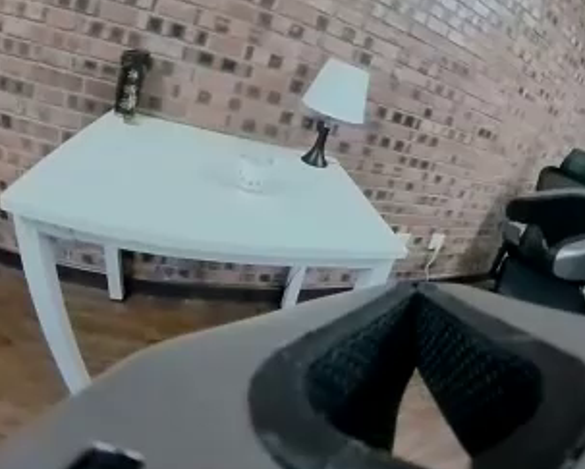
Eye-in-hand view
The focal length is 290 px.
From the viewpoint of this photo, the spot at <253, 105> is 0.99 meters away.
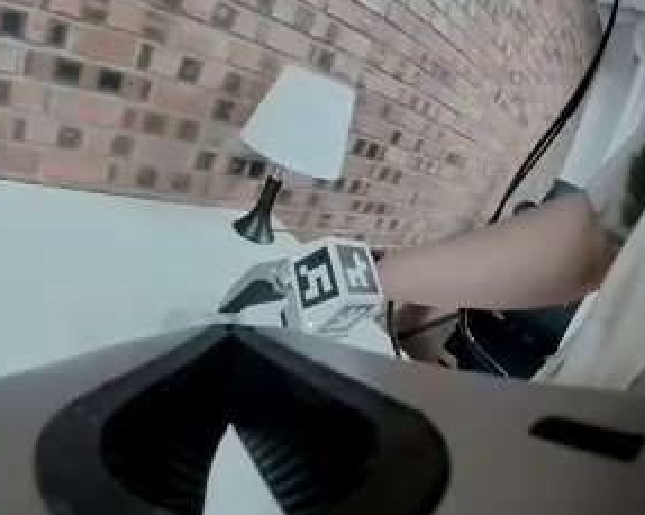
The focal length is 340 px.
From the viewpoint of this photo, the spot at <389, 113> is 0.95 meters away.
